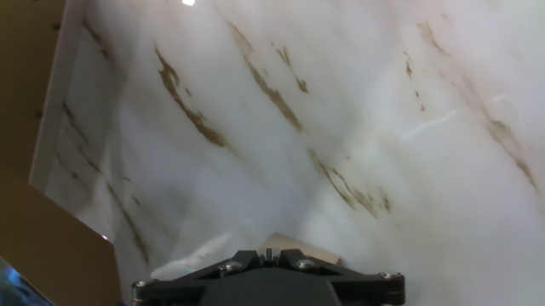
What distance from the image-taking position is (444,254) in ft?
0.869

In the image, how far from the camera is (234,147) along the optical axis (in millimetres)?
328

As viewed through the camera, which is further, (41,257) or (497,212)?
(41,257)

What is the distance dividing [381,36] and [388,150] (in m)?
0.079

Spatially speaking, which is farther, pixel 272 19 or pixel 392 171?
pixel 272 19

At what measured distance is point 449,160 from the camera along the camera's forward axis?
25.5 centimetres

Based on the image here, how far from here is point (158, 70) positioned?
35.1 centimetres

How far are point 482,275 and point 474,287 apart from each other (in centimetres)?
1.0

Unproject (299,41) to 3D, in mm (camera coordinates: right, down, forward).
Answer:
(18, -81, 289)

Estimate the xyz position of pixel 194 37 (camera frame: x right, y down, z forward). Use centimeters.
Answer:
(-6.9, -9.5, 32.9)

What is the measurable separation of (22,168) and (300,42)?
32.4 cm

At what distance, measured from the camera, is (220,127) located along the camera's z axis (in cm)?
33.1

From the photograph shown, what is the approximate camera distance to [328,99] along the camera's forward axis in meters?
0.285

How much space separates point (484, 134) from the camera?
24.4 centimetres

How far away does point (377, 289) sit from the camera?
0.385 ft

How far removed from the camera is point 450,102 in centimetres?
25.0

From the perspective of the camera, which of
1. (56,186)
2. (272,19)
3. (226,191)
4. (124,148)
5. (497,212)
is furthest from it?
(56,186)

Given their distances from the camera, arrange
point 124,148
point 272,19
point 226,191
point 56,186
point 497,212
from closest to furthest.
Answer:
point 497,212, point 272,19, point 226,191, point 124,148, point 56,186

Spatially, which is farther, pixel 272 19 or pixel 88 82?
pixel 88 82

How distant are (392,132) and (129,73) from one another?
0.249 m

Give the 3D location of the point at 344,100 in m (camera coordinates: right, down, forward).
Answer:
(0.050, -0.036, 0.280)

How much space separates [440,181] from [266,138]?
13.3 centimetres

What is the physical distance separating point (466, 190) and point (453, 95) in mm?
63
